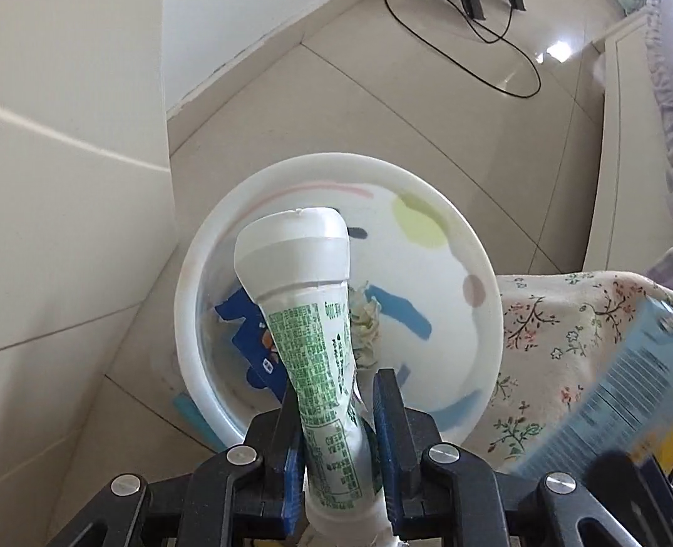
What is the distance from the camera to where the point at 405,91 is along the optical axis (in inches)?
26.70

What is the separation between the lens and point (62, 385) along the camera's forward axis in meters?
0.261

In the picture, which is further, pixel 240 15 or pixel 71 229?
pixel 240 15

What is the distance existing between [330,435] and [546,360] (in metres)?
0.227

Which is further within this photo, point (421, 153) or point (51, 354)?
point (421, 153)

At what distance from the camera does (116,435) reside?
0.403m

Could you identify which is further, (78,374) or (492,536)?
(78,374)

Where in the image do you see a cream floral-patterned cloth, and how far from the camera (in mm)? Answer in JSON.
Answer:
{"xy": [575, 337], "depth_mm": 249}

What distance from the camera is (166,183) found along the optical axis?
0.288 m

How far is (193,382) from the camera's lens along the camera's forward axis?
0.559ft

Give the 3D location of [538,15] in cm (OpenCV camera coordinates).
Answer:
(71.5, -93.0, 100.5)

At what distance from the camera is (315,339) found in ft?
0.292

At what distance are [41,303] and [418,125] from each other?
66.2cm

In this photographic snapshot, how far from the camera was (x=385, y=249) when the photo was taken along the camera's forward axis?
28.5cm

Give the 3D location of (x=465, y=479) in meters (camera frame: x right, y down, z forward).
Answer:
(0.026, 0.041, 0.066)

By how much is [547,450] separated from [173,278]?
45.6 cm

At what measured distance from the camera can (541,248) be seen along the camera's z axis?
28.63 inches

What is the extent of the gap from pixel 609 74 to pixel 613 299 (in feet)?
4.101

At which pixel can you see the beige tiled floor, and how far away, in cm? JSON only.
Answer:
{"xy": [356, 112], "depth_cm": 62.8}

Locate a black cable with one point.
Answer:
[481, 56]
